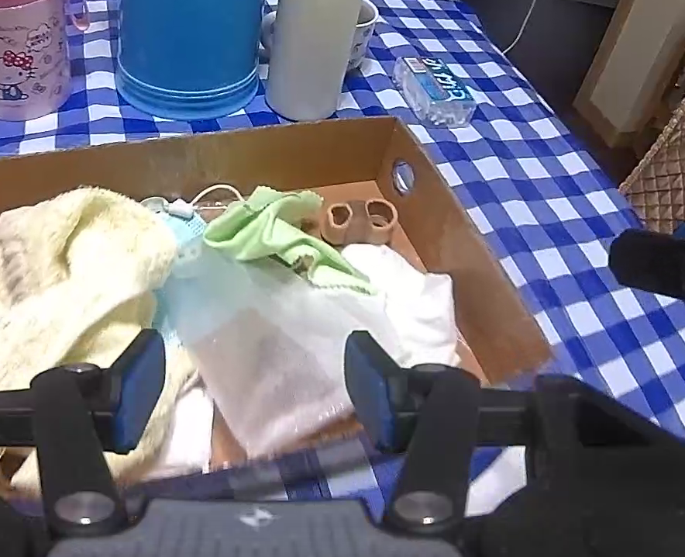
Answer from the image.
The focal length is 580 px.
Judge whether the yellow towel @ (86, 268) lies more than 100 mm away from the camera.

Yes.

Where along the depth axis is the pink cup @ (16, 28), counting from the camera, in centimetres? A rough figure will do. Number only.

35

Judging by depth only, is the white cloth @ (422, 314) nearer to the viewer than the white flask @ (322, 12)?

Yes.

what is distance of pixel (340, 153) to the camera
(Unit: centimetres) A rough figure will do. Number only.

42

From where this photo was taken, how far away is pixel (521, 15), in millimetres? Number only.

1014

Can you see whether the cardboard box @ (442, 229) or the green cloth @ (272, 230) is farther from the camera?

cardboard box

